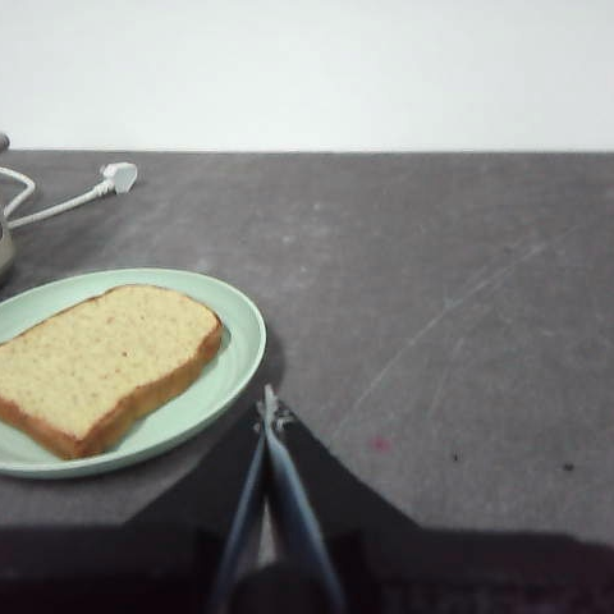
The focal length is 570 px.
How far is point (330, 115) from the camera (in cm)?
75.4
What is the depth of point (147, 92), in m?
0.781
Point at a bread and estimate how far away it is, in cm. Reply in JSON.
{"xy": [109, 358], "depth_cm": 34.5}
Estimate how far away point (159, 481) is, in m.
0.286
